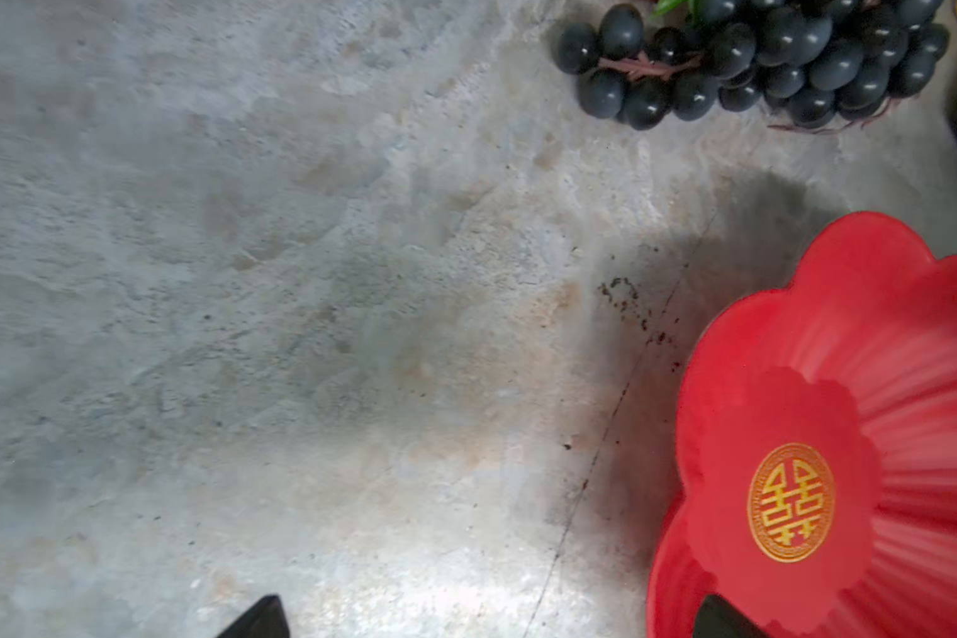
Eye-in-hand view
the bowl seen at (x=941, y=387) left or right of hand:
Right.
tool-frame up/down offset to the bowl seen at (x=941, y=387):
Down 2.1 centimeters.
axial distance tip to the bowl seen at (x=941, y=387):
13.5 centimeters.
